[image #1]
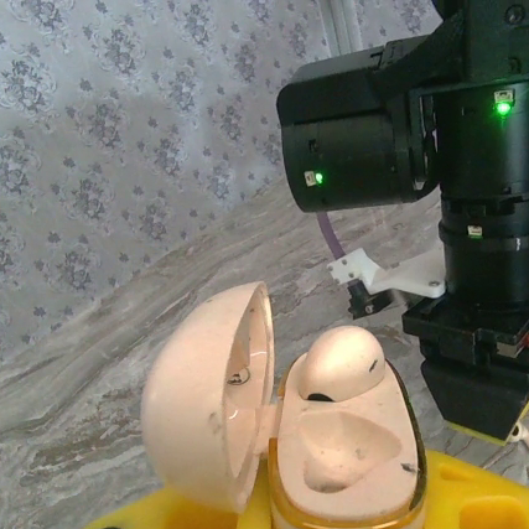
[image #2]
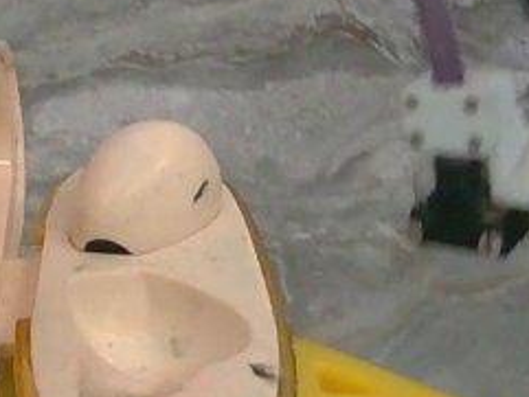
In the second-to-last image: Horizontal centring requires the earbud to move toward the left.
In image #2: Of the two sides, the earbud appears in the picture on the left.
